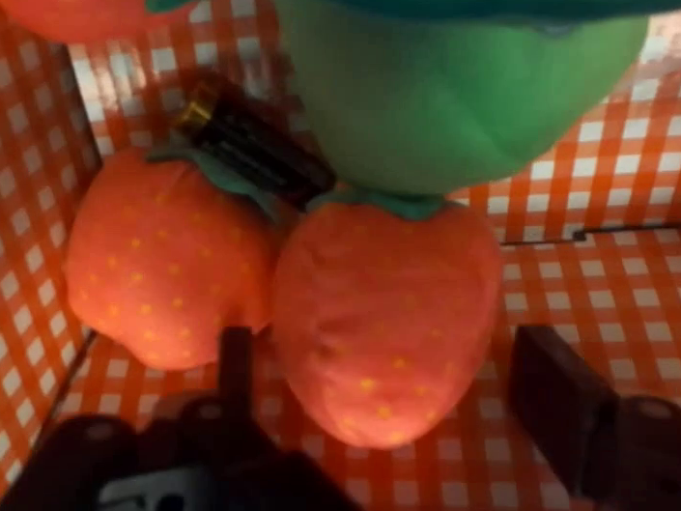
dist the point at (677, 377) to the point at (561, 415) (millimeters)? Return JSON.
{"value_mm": 50}
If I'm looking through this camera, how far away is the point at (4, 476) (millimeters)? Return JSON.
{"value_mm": 158}
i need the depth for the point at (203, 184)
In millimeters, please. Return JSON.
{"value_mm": 161}
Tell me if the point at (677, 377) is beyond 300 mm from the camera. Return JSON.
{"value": false}
